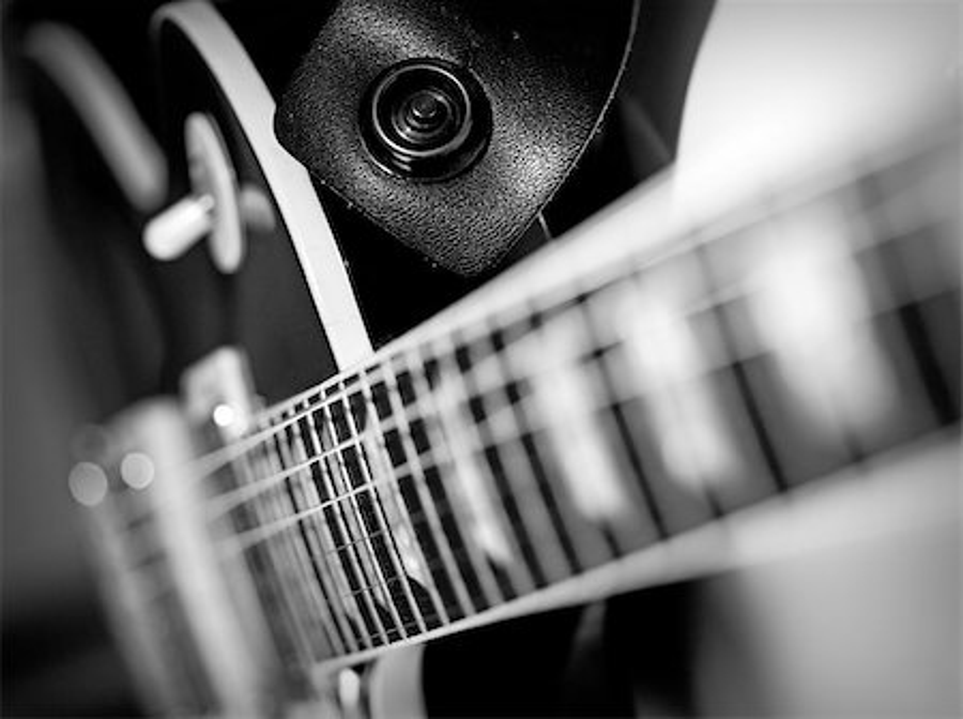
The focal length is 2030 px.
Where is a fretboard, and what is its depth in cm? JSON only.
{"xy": [608, 407], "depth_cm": 41.8}
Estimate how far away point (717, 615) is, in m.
0.454
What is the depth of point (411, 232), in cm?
43.5
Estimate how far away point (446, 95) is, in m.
0.435
